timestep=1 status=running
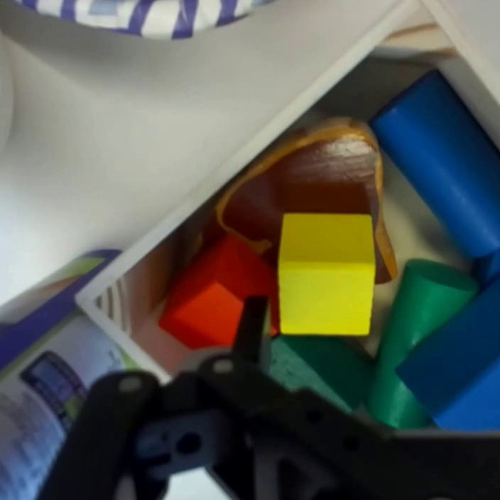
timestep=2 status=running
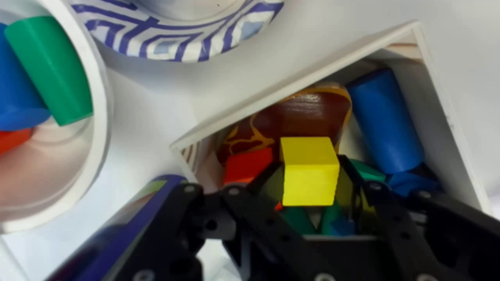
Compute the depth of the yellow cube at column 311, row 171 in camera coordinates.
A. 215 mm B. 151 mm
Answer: B
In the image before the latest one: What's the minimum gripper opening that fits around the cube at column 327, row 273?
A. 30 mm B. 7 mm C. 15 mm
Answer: A
